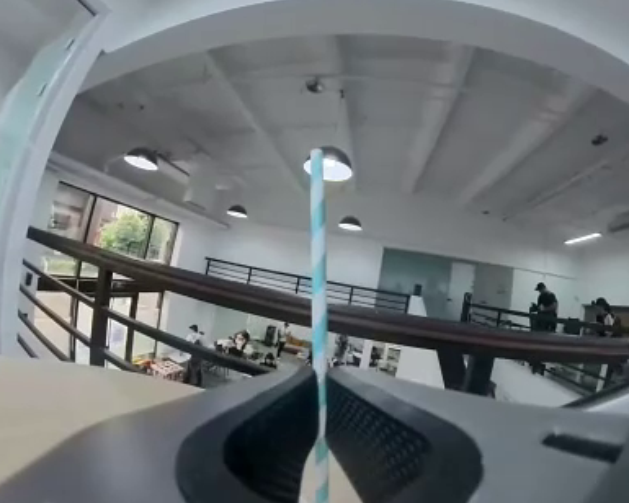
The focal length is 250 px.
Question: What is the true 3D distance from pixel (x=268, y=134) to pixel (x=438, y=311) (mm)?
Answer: 5759 mm

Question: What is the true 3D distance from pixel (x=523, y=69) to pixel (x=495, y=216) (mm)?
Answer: 4560 mm

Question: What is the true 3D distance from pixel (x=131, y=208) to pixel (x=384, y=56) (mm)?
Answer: 5450 mm

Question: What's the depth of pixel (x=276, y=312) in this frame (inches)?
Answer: 26.2 in

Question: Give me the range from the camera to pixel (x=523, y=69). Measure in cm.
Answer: 194.6 cm

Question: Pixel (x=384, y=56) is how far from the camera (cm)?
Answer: 237.7 cm

